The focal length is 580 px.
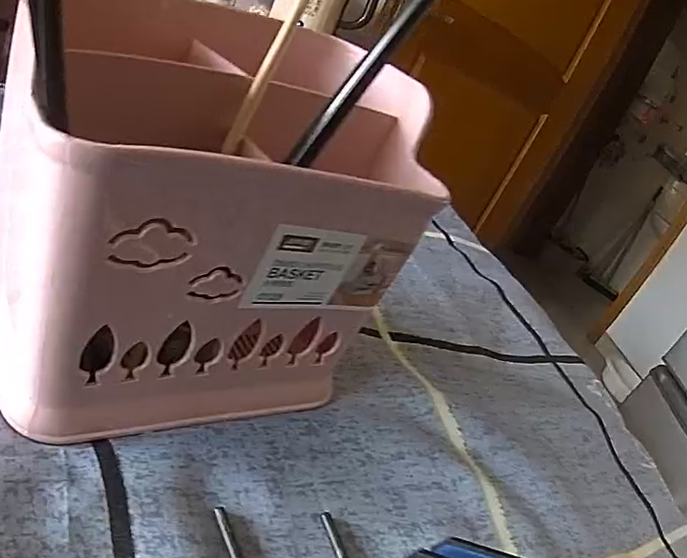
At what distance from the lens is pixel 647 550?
293 millimetres

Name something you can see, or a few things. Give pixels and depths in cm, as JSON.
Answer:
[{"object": "pink basket", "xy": [168, 301], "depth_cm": 17.2}, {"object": "pale chopstick", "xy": [272, 57], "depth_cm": 18.7}]

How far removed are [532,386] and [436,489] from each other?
154 millimetres

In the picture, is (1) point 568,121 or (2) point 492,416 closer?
(2) point 492,416

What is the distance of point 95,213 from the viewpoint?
137mm

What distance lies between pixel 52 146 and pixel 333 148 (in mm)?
122

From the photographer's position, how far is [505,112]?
5.441ft

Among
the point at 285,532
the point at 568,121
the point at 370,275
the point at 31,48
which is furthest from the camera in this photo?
the point at 568,121

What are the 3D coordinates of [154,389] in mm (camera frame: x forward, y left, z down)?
(194, 67, 39)

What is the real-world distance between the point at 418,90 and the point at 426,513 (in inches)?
6.89

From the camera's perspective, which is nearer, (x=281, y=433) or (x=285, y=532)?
(x=285, y=532)

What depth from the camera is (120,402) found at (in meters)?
0.188

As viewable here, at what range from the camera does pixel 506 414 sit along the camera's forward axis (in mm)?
320

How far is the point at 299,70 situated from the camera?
0.245 m

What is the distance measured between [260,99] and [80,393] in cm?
11.8

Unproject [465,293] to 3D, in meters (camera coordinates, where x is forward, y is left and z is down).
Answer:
(0.433, -0.092, 0.007)

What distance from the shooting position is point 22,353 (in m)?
0.166

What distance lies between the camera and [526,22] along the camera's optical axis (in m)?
1.482
